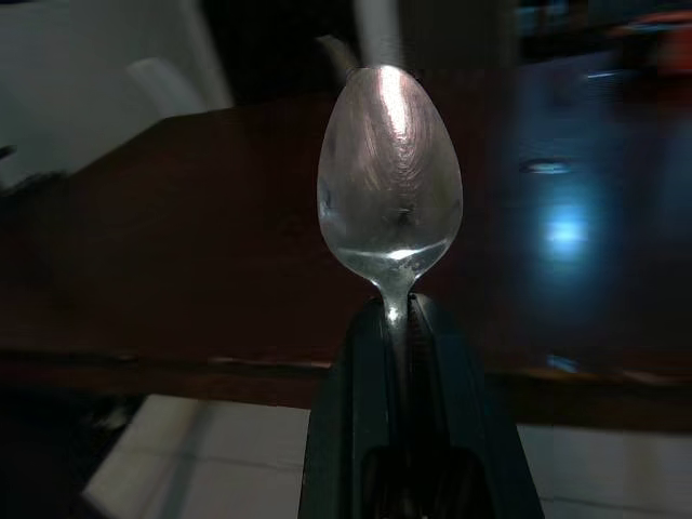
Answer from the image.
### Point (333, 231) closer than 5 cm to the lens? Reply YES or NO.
NO

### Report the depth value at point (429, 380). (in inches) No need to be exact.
Around 3 in

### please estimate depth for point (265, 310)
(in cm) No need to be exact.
Around 29 cm

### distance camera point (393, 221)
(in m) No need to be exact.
Around 0.12 m

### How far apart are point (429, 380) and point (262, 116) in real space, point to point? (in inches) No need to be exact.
Around 35 in

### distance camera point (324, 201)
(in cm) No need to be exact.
Around 13 cm

